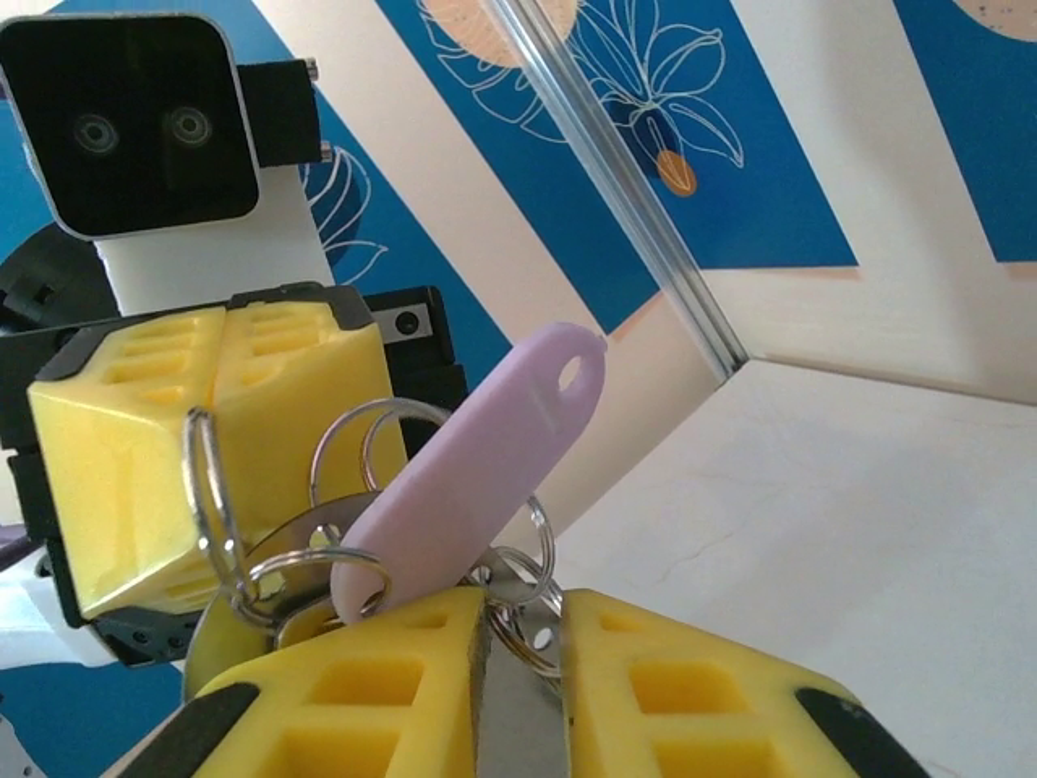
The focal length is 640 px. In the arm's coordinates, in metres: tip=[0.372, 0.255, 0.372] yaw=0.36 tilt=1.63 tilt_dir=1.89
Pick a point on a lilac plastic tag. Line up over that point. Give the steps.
Lilac plastic tag: pixel (470, 478)
Where the gripper would land: (524, 616)
Offset right in the image ≈ 0.007 m, after correcting for the viewing angle (in raw pixels, the point is left of the landing spot)
Offset up in the image ≈ -0.001 m
Image right, in the arm's axes = (cos(yaw), sin(yaw)) = (cos(0.36), sin(0.36)) = (0.936, 0.352)
Image up, in the arm's axes = (-sin(yaw), cos(yaw)) = (-0.352, 0.936)
Move = offset right × image right + offset up × image up = 0.007 × (0.936, 0.352) + (-0.001) × (-0.352, 0.936) = (0.007, 0.002) m
Goal = tip + move = (0.372, 0.255) + (0.007, 0.002) = (0.379, 0.257) m
Distance to move = √(0.007² + 0.002²) = 0.007 m
Already lined up (within 0.02 m)? 0.007 < 0.02, so yes
